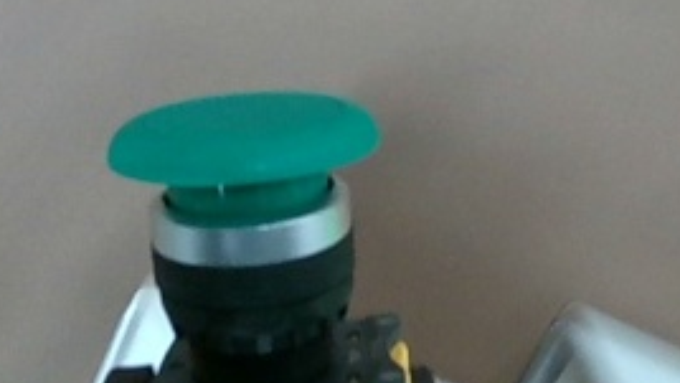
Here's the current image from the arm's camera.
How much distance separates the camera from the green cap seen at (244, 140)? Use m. 0.132 m
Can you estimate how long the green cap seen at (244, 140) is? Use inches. 1.4 in
